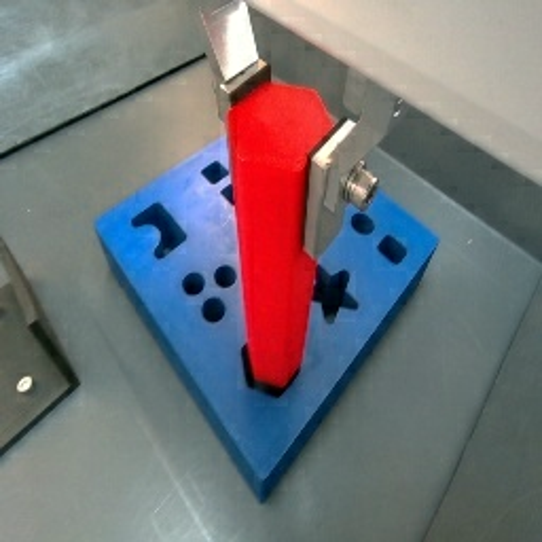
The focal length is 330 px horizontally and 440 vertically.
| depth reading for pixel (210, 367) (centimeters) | 23.8 |
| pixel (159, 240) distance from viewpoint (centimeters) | 29.6 |
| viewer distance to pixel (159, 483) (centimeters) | 24.5 |
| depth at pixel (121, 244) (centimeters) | 29.1 |
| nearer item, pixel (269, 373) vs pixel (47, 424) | pixel (269, 373) |
